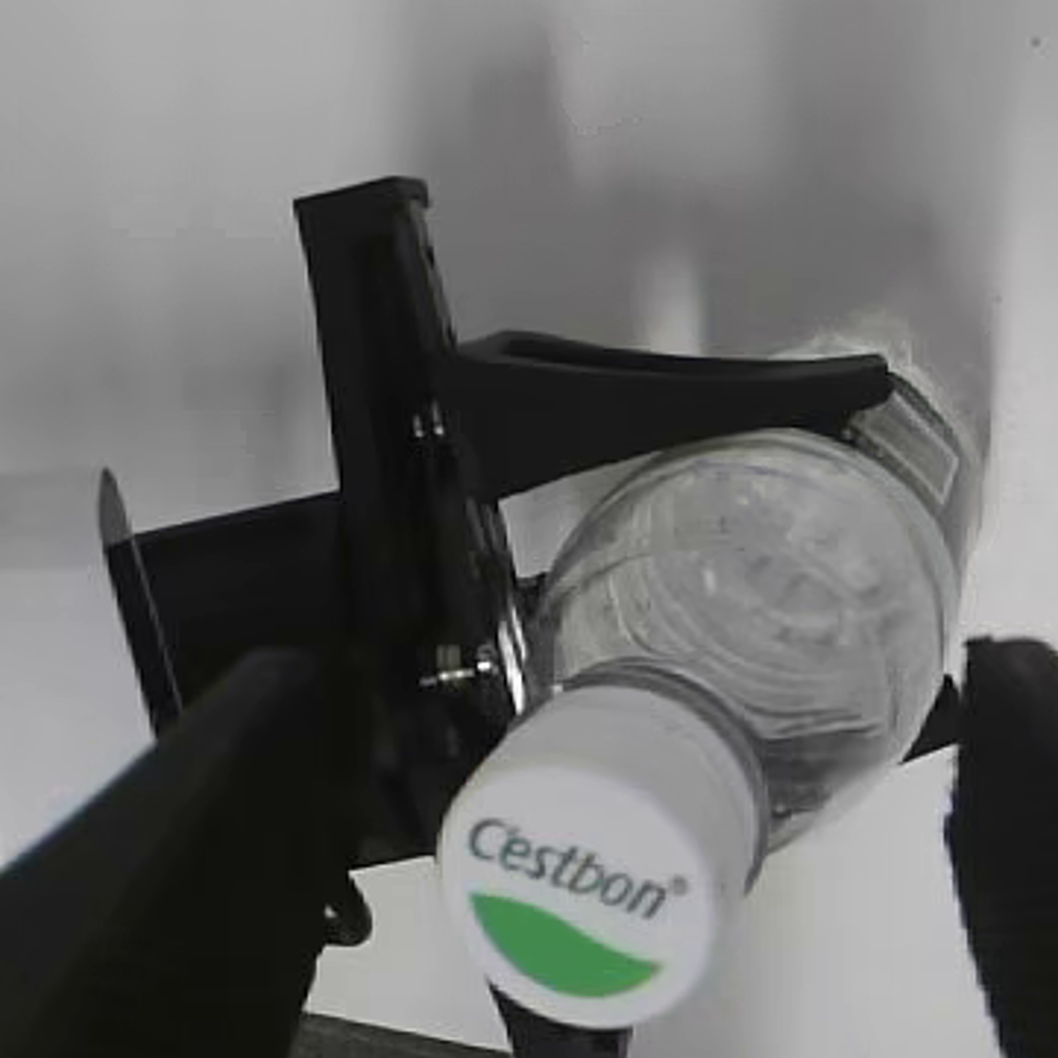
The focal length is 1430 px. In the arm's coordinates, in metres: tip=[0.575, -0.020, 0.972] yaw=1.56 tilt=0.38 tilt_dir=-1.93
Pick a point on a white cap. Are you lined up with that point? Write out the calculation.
White cap: pixel (602, 842)
Where the gripper would land: (960, 305)
Gap right in the image ≈ -0.013 m
Gap up in the image ≈ -0.025 m
Image right, in the arm's axes = (cos(yaw), sin(yaw)) = (cos(1.56), sin(1.56)) = (0.011, 1.000)
Image up, in the arm's axes = (-sin(yaw), cos(yaw)) = (-1.000, 0.011)
Move = gap right × image right + gap up × image up = -0.013 × (0.011, 1.000) + (-0.025) × (-1.000, 0.011) = (0.025, -0.013) m
Target = tip + move = (0.575, -0.020) + (0.025, -0.013) = (0.600, -0.033) m
Distance to move = √(0.025² + (-0.013)²) = 0.028 m
Lined up (within 0.02 m)? 0.028 ≥ 0.02, so no
